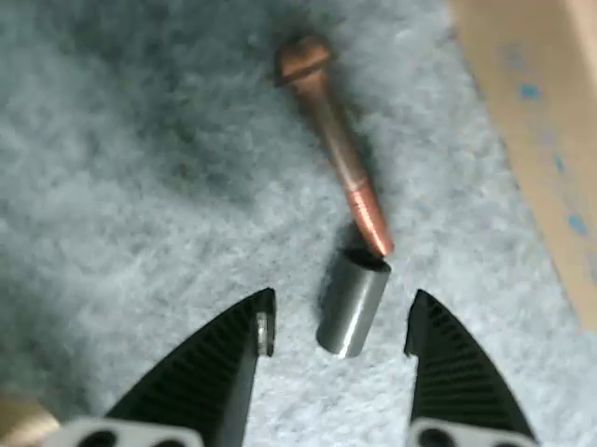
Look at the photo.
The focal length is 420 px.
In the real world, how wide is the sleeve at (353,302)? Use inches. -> 0.8 in or so.
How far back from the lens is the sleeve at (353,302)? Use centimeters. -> It's about 14.6 cm away.
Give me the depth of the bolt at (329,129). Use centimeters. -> Depth: 13.4 cm.
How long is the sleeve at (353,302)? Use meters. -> Looks like 0.038 m.
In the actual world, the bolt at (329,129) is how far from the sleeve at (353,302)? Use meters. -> Around 0.059 m, point to point.
